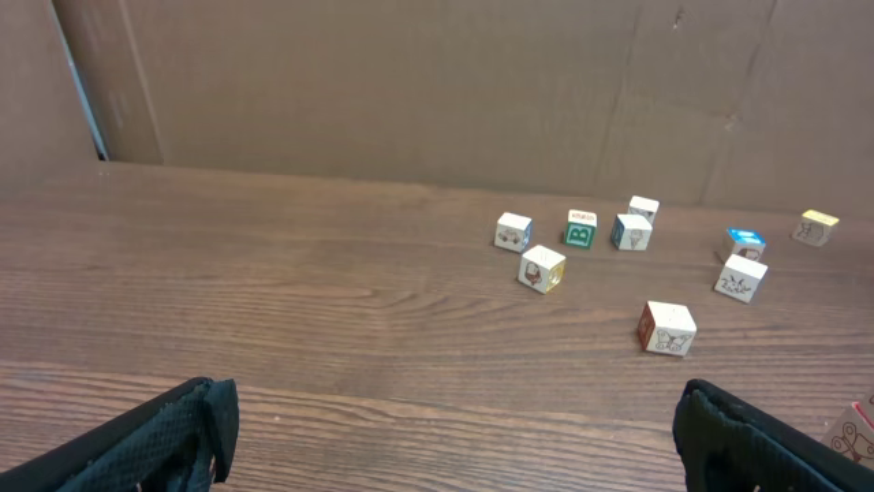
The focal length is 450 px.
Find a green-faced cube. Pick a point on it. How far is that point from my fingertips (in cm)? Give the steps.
Where the fingertips would meet: pixel (434, 404), depth ≈ 9.5 cm
Green-faced cube: pixel (581, 230), depth ≈ 47.2 cm
Ahead = object depth - fingertip depth = 47.2 - 9.5 = 37.7 cm
Right of the fingertips ≈ 15.3 cm
Down from the fingertips ≈ -5.2 cm
Straight-line distance = √(ahead² + right² + down²) = √(37.7² + 15.3² + (-5.2)²) = 41.0 cm
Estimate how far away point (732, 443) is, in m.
0.070
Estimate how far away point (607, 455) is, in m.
0.265
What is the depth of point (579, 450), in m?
0.268
